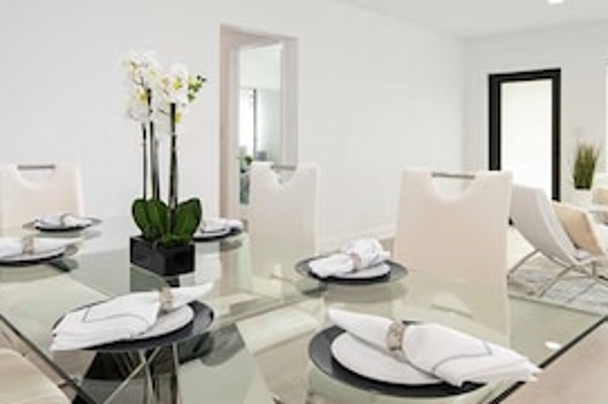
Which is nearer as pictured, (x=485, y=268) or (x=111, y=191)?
(x=485, y=268)

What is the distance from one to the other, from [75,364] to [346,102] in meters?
4.65

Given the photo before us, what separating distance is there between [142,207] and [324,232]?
3.65 m

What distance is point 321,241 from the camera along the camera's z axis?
17.0 ft

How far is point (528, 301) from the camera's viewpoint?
1492mm

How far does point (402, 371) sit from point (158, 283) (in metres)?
0.90

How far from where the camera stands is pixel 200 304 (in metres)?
1.30

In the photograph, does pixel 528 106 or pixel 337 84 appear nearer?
pixel 337 84

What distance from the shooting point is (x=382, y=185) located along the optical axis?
19.7ft

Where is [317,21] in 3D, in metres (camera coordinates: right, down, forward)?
(0.10, -1.74, 5.02)

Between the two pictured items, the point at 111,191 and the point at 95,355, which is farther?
the point at 111,191

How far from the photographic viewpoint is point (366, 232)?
229 inches

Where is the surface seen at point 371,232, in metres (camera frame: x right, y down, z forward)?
(0.70, 0.31, 5.87)

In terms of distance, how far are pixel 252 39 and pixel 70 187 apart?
10.4 ft

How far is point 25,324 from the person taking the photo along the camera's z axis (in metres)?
1.26

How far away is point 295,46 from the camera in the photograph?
4867mm

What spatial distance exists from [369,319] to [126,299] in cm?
53

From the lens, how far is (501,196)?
6.69 ft

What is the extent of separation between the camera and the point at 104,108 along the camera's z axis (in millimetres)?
3390

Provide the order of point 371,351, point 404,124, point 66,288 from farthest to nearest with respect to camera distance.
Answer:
point 404,124
point 66,288
point 371,351

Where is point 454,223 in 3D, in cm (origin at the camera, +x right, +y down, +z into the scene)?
(57, 8, 213)

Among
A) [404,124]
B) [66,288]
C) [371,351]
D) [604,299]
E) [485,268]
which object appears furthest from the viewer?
[404,124]

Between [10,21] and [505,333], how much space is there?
9.97ft
